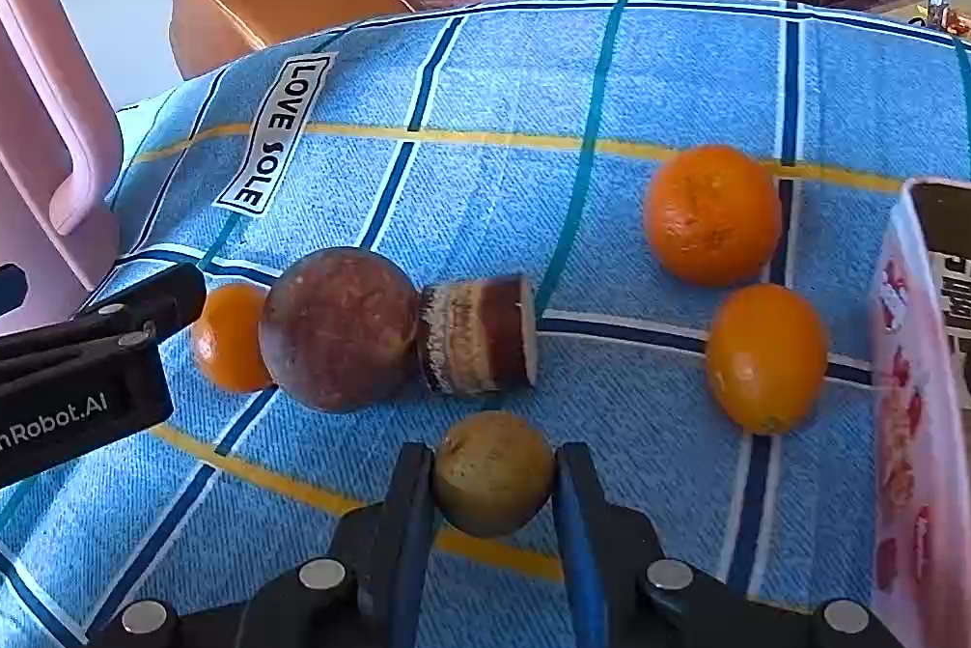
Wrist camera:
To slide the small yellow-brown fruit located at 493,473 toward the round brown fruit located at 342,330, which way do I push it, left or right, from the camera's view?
Left
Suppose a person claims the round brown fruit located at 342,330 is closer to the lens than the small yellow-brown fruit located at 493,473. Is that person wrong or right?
Wrong
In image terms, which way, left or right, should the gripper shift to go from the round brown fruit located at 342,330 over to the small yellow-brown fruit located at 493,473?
Right
